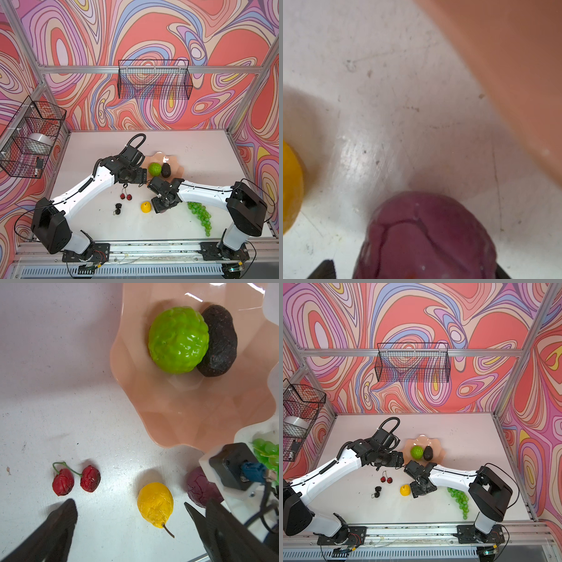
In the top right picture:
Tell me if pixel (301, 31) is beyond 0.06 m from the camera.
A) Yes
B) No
A
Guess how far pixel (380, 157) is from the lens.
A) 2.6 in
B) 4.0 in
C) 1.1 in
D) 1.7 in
B
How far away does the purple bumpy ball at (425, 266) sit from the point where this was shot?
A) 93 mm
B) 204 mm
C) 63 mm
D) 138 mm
C
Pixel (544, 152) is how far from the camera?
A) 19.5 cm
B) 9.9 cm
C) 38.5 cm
B
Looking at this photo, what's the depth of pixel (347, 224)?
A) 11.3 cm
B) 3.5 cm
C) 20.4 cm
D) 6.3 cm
A
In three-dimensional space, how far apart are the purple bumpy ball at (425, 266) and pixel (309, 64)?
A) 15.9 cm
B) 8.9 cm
B
